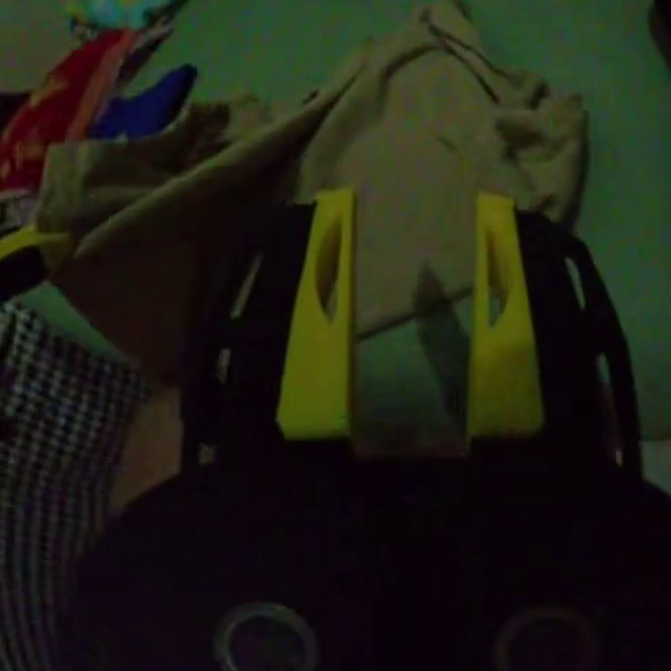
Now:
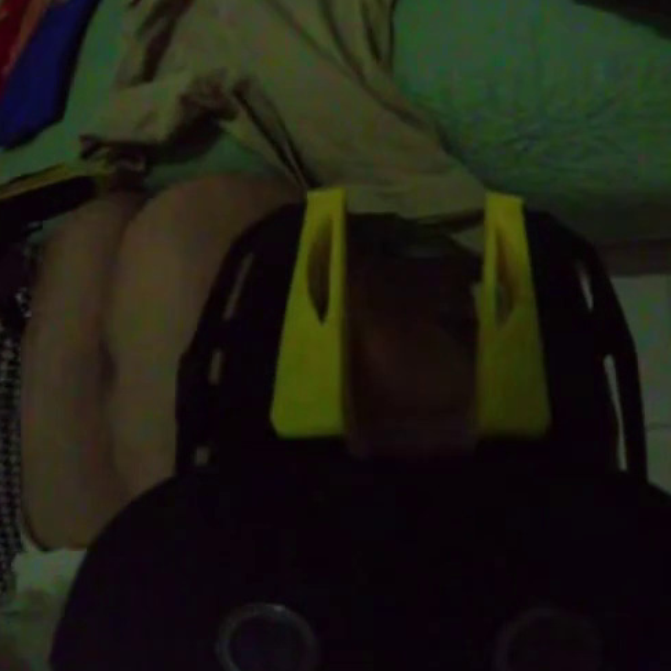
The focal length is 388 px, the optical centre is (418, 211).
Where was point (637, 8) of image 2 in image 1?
out of view
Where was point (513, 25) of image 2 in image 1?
[655, 314]
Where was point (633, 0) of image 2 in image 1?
out of view
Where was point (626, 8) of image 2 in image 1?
out of view
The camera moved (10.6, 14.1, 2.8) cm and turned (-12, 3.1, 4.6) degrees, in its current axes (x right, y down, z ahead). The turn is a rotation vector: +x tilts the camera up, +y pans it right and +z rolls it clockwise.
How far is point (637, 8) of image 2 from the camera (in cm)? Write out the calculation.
Match in image 1: out of view, so can't triangulate
Depth by eye: about 22.9 cm
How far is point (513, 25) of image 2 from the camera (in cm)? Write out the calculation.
Match in image 1: (655, 314)
Lens distortion: too large to triangulate
Depth by eye: about 25.6 cm
